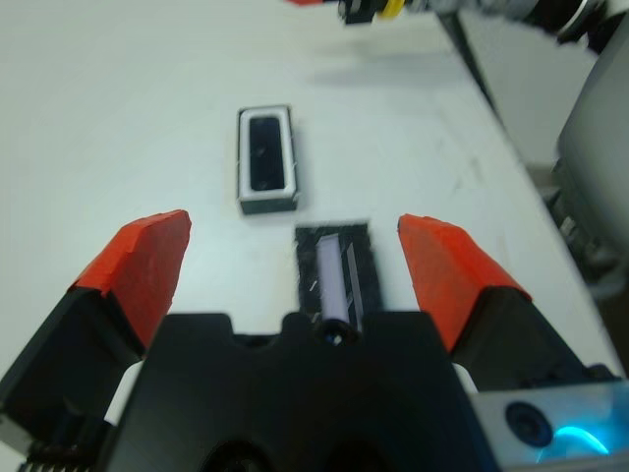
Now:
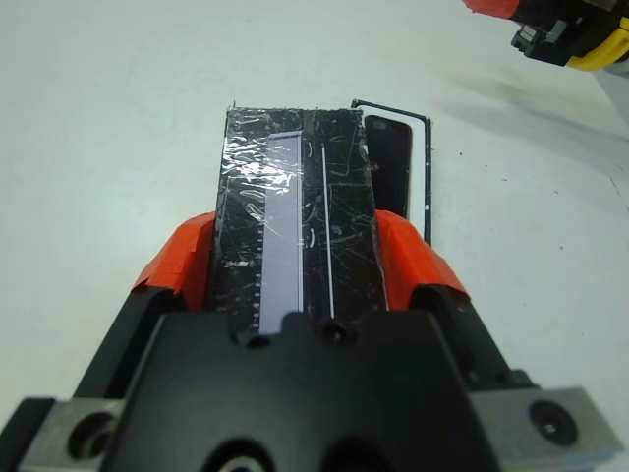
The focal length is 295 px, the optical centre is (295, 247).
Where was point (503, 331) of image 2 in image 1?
[357, 219]
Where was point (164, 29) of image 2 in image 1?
[87, 95]
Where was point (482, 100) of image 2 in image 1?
[334, 65]
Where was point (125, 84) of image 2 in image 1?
[83, 151]
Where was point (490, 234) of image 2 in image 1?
[347, 165]
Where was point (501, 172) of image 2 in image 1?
[351, 119]
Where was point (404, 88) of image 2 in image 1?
[276, 77]
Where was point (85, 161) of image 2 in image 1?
[88, 214]
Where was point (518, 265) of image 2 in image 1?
[364, 178]
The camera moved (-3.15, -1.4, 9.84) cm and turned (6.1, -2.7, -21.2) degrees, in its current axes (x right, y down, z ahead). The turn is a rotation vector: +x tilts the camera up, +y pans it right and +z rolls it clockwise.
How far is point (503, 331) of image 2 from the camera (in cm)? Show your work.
In image 1: (357, 219)
Lens distortion: small
With the camera's turn undone = (357, 219) rotated by (-6.1, 2.7, 21.2) degrees = (372, 277)
Parallax in x = 372 - 503 = -131 px
Pixels from centre = 372 - 295 = 77 px
Depth = (focal length × move right - pixels from centre × move ahead) / parallax = (295 × (-3.15) - 77 × 9.84) / (-131) = (-929.25 - 757.68) / (-131) = -1686.93 / (-131) = 12.9 cm
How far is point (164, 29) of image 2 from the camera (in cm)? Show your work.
In image 1: (87, 95)
Lens distortion: small
With the camera's turn undone = (87, 95) rotated by (-6.1, 2.7, 21.2) degrees = (175, 80)
Parallax in y = 80 - 29 = 51 px
Pixels from centre = 80 - 247 = -167 px
Depth = (focal length × move down - pixels from centre × move ahead) / parallax = (295 × (-1.4) - (-167) × 9.84) / 51 = (-413 - (-1643.28)) / 51 = 1230.28 / 51 = 24.1 cm
